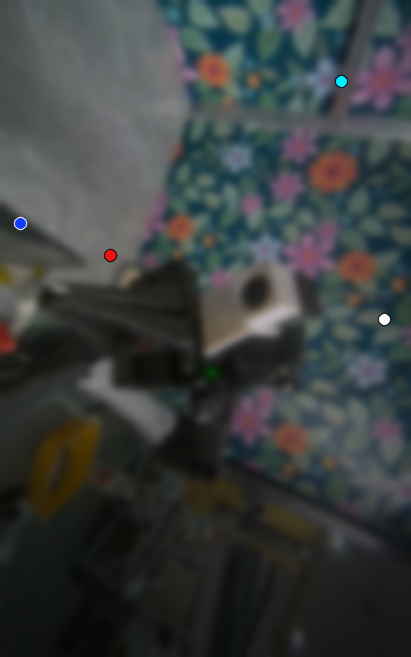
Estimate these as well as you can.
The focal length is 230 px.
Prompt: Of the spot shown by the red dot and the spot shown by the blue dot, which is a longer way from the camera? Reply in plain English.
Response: The farther one is the spot shown by the red dot.

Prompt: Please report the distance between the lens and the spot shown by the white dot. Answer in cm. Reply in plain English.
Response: 59.1 cm.

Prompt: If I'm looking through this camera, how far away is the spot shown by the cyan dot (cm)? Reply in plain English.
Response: Close to 52.0 cm.

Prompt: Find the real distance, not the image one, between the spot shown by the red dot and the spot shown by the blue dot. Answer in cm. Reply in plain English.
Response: Somewhere around 58.4 cm.

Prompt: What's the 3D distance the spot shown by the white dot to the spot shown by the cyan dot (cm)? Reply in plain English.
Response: About 56.3 cm apart.

